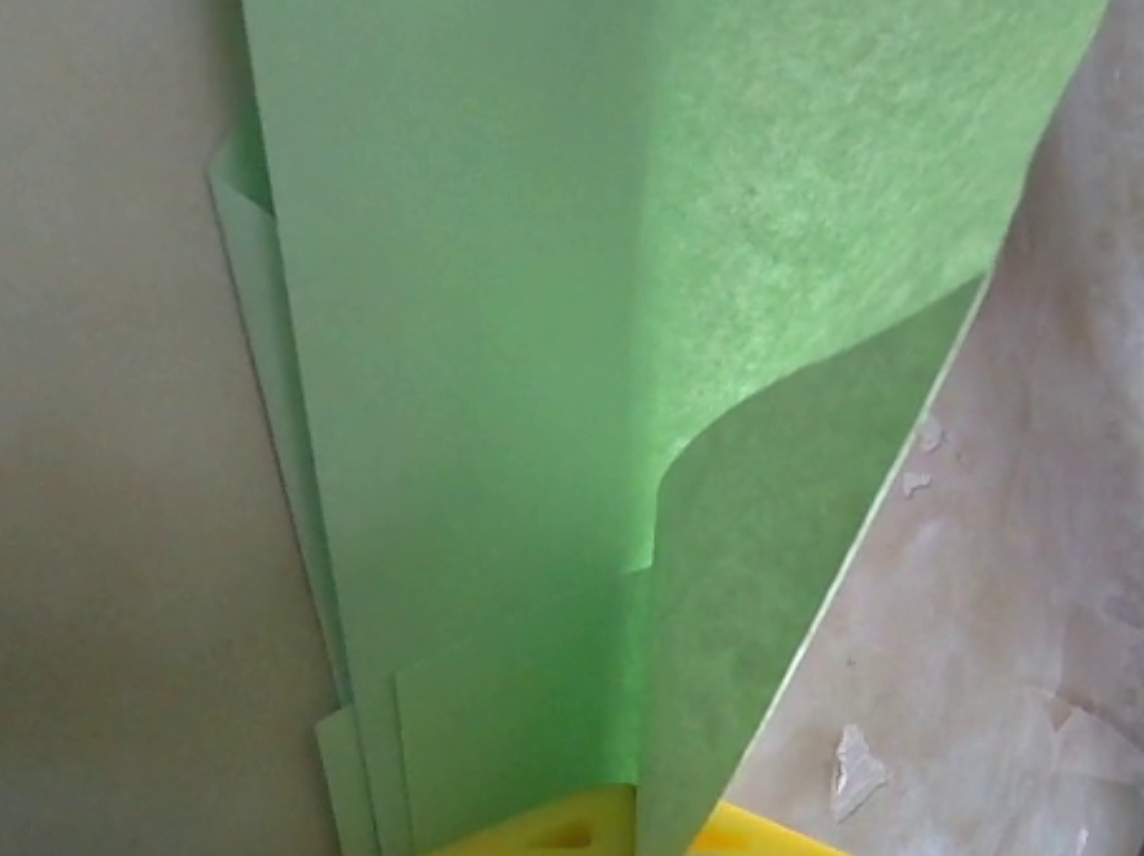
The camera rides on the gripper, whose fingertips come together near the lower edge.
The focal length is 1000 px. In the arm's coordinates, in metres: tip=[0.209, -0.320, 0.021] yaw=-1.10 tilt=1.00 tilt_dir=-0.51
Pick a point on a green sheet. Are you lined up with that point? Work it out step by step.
Green sheet: pixel (652, 150)
Spot straight below the gripper: (564, 819)
Error right in the picture ≈ 0.003 m
Error up in the picture ≈ 0.067 m
Picture right, in the arm's axes = (cos(yaw), sin(yaw)) = (cos(-1.10), sin(-1.10)) = (0.454, -0.891)
Picture up, in the arm's axes = (-sin(yaw), cos(yaw)) = (0.891, 0.454)
Move = error right × picture right + error up × picture up = 0.003 × (0.454, -0.891) + 0.067 × (0.891, 0.454) = (0.061, 0.028) m
Target = tip + move = (0.209, -0.320) + (0.061, 0.028) = (0.270, -0.292) m
Distance to move = √(0.061² + 0.028²) = 0.067 m
Lined up (within 0.02 m)? 0.067 ≥ 0.02, so no
